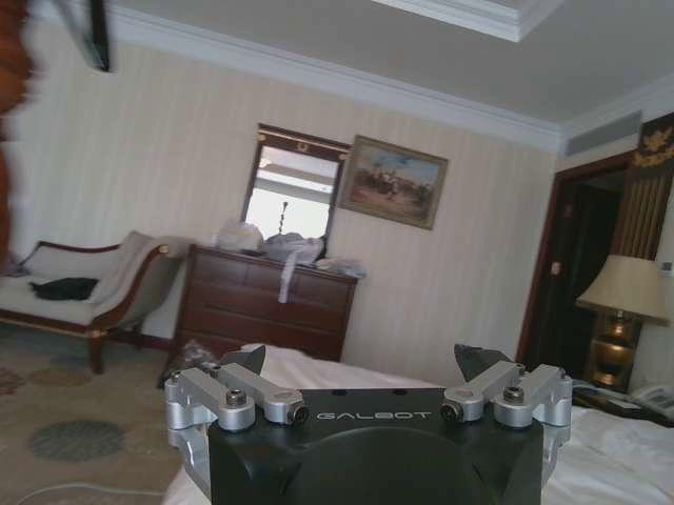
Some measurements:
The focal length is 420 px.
From the viewpoint of this photo, the surface at [360, 184] is 3.40 metres away.
The dresser @ [265, 299] lies at roughly 2.87 metres from the camera.
Relative to the camera, the surface at [76, 101] sits at a depth of 3.16 metres.
Looking at the surface at [82, 408] and the surface at [126, 339], the camera sits closer to the surface at [82, 408].
From the lens, the surface at [37, 331] is about 2.97 metres away.
The surface at [357, 201] has a depth from the camera of 3.40 metres.
